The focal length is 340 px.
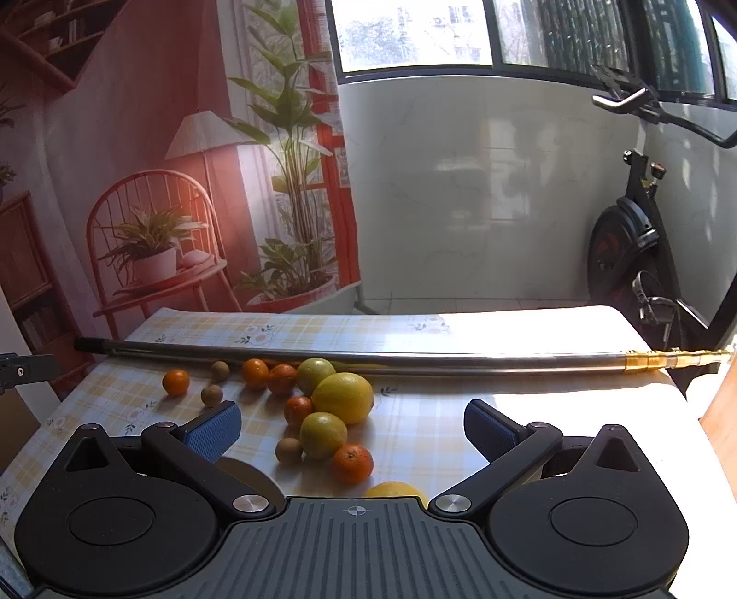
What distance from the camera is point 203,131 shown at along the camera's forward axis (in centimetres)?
82.9

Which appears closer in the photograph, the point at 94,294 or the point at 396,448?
the point at 396,448

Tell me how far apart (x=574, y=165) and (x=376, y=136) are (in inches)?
32.70

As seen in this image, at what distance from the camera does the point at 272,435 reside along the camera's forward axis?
36.3cm

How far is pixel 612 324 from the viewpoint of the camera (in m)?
0.444

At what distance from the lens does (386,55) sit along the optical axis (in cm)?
116.2

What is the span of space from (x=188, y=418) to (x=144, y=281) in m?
0.708

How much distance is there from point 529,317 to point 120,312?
1.077 metres

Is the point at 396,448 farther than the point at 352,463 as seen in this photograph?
Yes

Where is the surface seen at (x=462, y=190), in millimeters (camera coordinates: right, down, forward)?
(443, -534, 1282)

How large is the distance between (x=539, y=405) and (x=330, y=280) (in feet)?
3.322

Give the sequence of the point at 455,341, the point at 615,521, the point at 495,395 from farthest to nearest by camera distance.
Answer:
the point at 455,341 > the point at 495,395 > the point at 615,521

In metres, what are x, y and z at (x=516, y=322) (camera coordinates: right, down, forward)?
(0.254, 0.000, 0.496)

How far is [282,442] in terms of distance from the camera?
1.068 feet

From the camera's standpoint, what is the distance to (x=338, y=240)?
1232 mm

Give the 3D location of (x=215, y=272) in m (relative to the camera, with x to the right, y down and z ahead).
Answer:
(-0.435, -0.161, 1.031)

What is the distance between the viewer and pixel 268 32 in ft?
2.557

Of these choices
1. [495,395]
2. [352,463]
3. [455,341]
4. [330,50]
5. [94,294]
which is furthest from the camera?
[330,50]

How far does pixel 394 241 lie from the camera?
1.449m

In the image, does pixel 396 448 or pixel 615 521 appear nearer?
pixel 615 521

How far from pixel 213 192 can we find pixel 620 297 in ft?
4.465

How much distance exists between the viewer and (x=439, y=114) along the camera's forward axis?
1.136m

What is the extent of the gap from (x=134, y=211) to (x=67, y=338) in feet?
1.488
